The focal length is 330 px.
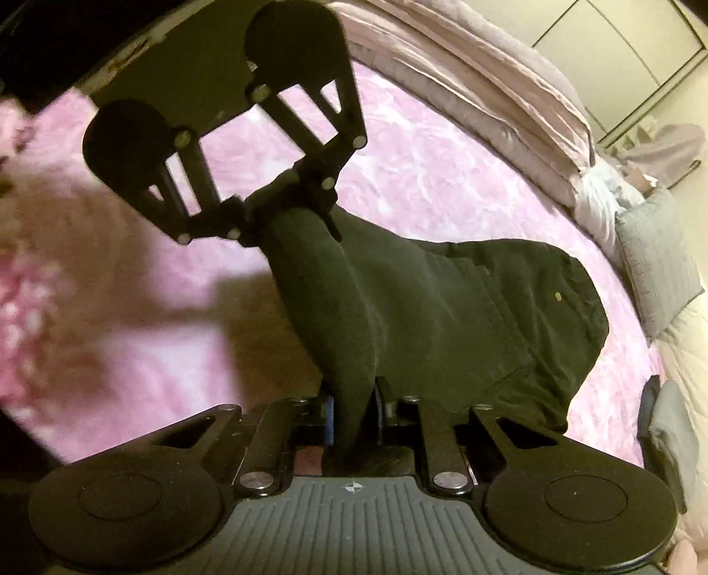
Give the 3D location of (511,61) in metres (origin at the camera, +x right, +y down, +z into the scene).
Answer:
(0.353, -0.526, 0.480)

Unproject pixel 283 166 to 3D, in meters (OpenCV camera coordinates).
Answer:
(-0.063, -0.152, 0.320)

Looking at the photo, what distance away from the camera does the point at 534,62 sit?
1.575ft

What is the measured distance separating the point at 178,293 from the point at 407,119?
50.5 cm

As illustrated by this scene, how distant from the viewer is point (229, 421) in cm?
7.9

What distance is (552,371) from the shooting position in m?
0.316

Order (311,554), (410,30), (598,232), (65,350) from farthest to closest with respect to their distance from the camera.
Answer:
(598,232)
(410,30)
(65,350)
(311,554)

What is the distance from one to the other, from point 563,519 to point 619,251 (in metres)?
1.058

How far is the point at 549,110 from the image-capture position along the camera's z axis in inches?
20.55

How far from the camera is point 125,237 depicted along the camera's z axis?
0.691 ft

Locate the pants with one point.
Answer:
(486, 309)

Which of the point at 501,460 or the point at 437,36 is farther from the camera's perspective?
the point at 437,36

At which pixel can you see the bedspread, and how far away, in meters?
[442,176], 0.453 meters

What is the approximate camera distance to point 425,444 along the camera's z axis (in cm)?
7.1

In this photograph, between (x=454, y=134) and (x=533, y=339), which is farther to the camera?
(x=454, y=134)

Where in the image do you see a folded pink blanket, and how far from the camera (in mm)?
(486, 89), 543 mm

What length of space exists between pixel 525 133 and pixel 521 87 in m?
0.114

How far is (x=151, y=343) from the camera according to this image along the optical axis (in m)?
0.192

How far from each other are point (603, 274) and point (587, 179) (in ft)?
0.829

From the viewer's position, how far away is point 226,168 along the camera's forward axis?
287 millimetres
